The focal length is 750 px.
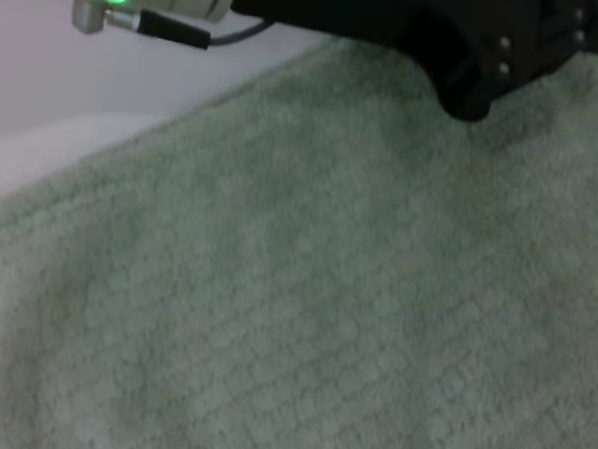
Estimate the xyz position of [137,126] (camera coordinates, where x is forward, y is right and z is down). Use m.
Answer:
(0.300, -0.064, -0.039)

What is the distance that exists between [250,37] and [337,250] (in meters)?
0.099

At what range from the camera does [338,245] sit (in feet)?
0.897

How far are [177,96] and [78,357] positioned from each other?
107 mm

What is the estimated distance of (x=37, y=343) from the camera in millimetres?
272

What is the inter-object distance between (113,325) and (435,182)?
12.8 centimetres

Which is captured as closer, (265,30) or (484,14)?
(484,14)

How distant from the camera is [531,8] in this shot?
9.53 inches

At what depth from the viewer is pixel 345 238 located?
27.4cm

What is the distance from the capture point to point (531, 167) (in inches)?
10.92

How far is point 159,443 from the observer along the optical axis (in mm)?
256

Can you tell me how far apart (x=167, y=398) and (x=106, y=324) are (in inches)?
1.40

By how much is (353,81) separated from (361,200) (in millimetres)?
51

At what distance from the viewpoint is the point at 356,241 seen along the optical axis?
0.898ft

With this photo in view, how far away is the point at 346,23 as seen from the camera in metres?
0.236

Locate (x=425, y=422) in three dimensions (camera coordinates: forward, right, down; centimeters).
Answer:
(25.0, 4.2, 6.6)

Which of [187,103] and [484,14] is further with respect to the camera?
[187,103]

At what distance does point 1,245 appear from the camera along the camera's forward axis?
0.938 ft

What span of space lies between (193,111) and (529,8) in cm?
13.2

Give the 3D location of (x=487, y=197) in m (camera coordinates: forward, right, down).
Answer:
(0.275, 0.070, -0.010)
